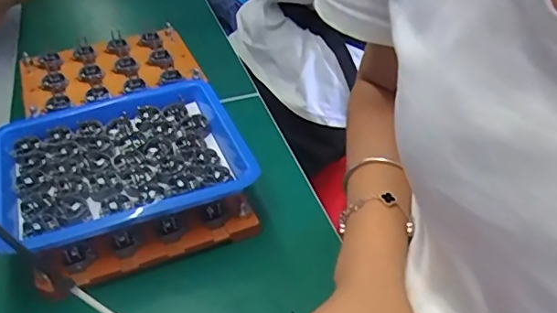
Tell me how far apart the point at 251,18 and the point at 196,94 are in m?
0.420

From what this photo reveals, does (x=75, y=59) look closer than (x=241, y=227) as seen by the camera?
No

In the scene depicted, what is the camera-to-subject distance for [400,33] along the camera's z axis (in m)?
0.268

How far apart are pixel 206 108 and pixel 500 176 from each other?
35.1cm

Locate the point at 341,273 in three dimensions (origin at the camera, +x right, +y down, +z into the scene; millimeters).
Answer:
(41, 76, 332)

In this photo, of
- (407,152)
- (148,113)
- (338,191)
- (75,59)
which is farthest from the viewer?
(338,191)

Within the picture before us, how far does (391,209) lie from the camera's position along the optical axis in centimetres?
35.1

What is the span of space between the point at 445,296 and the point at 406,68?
5.57 inches

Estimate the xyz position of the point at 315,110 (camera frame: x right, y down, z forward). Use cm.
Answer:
(5.6, -7.1, 79.9)

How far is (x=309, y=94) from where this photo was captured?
0.793 metres

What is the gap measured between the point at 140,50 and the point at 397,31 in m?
0.395

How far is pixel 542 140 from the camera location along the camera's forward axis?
0.201 metres

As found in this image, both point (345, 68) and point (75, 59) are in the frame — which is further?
point (345, 68)

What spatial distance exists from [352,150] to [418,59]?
0.171 meters

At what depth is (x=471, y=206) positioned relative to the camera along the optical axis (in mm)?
231

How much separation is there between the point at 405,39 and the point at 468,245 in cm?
10.5

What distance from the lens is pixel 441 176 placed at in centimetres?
24.4

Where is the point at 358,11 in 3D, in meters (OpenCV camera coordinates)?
(0.049, -0.089, 0.323)

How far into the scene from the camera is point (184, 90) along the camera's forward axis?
52.3cm

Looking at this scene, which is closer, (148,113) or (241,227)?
(241,227)

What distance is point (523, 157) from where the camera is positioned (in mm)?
207

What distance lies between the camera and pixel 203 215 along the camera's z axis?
0.439m

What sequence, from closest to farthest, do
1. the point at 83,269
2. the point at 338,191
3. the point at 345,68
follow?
the point at 83,269 < the point at 345,68 < the point at 338,191
